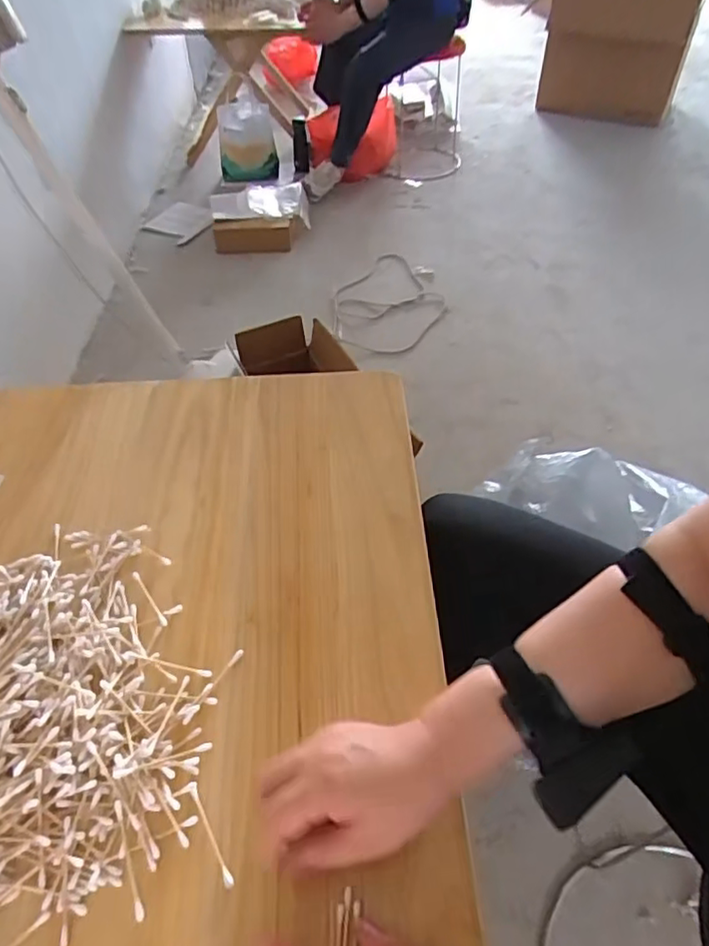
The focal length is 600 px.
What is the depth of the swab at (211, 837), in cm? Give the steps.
Edges: (192, 783), (231, 888)
True size ≈ 7.8 cm
Size in pixels = sqrt((231 - 192)^2 + (888 - 783)^2) = 112 px
Depth = focal length * true size / size in pixels = 600 * 7.8 / 112 = 41.8 cm
